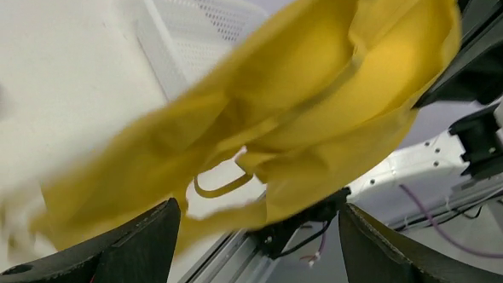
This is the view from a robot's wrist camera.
Q1. In this picture, the bag @ <319, 91> is left of the gripper or right?
[a] right
[b] left
A1. a

Q2. What advance is still needed to bring the fingertips level with the bag @ <319, 91>?
[a] 2 centimeters
[b] 5 centimeters
[c] 3 centimeters
[d] 8 centimeters
A2. b

